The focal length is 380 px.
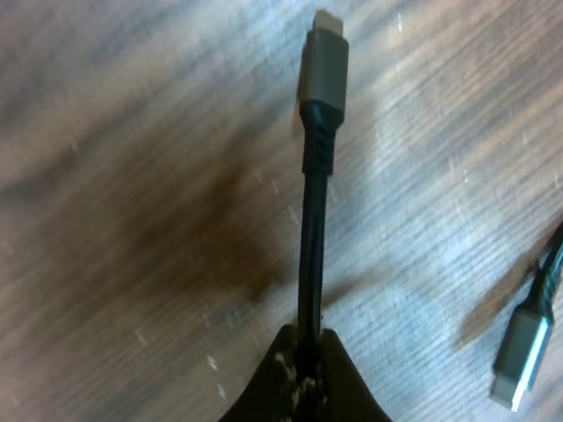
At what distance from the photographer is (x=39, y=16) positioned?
0.316 ft

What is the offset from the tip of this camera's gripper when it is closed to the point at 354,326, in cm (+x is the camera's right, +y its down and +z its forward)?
(1.6, 0.3, 2.4)

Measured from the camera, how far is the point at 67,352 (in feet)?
0.39

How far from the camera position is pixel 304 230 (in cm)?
9.8

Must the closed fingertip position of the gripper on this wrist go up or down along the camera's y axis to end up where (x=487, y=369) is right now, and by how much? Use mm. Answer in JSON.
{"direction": "down", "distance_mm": 21}

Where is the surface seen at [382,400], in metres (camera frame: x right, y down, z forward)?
(0.034, 0.064, 0.125)

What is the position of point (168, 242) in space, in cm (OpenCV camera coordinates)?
(-3.2, 0.9, 11.1)

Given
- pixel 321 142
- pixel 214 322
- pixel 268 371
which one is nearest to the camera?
pixel 268 371

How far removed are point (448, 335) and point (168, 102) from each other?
11.0 cm

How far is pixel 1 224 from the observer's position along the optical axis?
10.8cm

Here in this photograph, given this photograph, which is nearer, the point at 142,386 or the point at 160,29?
the point at 160,29

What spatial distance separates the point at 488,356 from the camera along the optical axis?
12.3 cm

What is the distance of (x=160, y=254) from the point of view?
4.39 inches

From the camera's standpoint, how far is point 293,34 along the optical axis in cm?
9.8

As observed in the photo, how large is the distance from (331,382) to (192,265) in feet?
0.20

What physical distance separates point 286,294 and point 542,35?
0.339ft

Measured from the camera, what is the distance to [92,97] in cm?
10.1

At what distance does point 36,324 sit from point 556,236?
0.16 metres

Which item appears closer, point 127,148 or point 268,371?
point 268,371

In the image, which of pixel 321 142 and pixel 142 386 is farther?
pixel 142 386

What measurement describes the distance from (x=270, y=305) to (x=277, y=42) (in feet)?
0.24

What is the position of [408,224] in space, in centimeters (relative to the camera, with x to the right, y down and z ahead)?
(3.8, 0.4, 11.1)

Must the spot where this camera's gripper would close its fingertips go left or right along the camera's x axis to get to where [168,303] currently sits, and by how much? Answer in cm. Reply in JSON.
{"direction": "left", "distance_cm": 4.0}

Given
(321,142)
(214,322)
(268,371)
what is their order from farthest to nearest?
(214,322) > (321,142) > (268,371)

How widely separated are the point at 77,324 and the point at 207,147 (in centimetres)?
6.5

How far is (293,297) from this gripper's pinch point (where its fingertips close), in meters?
0.02

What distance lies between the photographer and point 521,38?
9.9 cm
